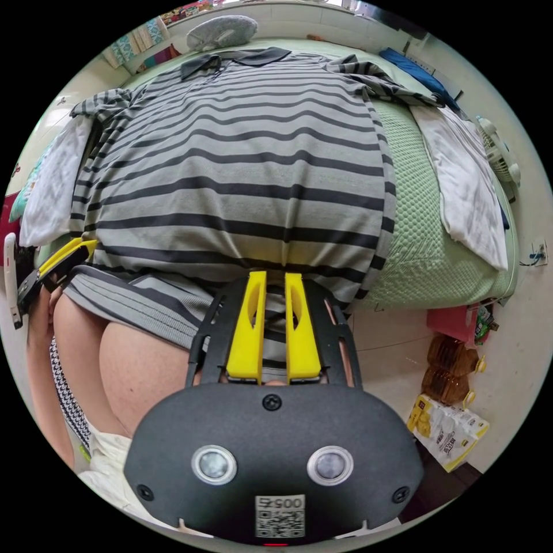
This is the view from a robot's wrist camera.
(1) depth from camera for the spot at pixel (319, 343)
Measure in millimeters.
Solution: ~70 mm
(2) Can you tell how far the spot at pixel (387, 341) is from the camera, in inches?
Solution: ~21.4 in
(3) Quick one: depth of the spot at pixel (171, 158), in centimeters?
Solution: ~12.2 cm
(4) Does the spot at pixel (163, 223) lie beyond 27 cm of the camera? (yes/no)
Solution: no
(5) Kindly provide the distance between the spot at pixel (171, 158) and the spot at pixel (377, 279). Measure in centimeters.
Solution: ~24.9 cm
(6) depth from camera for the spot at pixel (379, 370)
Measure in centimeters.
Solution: ~53.5 cm
